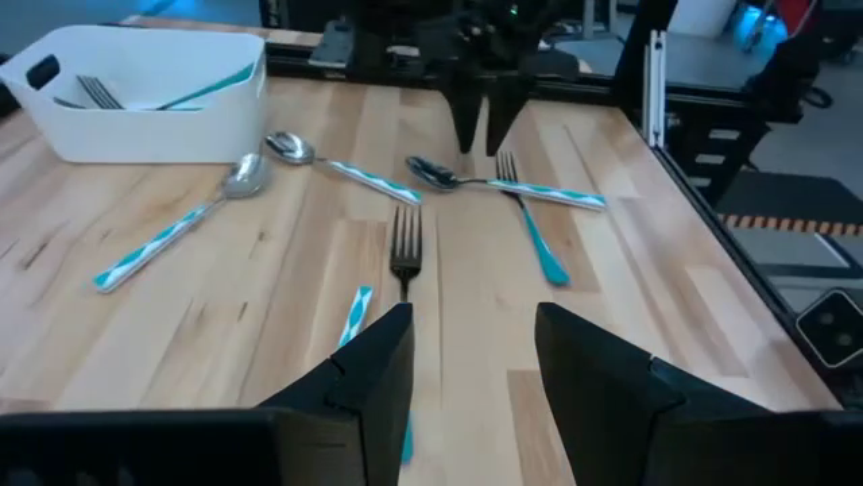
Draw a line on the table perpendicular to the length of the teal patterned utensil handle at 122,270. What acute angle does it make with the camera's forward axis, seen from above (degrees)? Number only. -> 68
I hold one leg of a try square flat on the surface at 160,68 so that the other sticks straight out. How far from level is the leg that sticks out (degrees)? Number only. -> 16
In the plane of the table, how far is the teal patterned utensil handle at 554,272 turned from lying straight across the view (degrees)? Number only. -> 76
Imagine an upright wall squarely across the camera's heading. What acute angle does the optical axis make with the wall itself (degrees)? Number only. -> 48
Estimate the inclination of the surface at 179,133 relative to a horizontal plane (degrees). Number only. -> 84
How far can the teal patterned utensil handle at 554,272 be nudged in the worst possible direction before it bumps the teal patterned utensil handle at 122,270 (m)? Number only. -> 0.272
